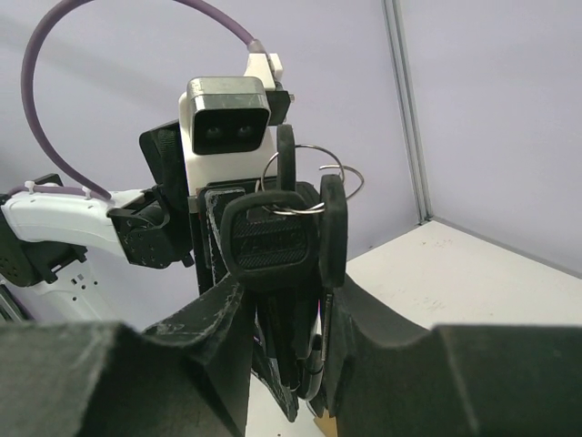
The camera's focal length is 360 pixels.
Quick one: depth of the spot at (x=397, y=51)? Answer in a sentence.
The camera sees the spot at (x=397, y=51) at a depth of 34.1 in.
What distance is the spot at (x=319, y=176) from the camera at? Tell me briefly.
The scene depth at the spot at (x=319, y=176) is 35.5 in.
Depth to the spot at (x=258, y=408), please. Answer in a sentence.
The camera is separated from the spot at (x=258, y=408) by 23.1 in.
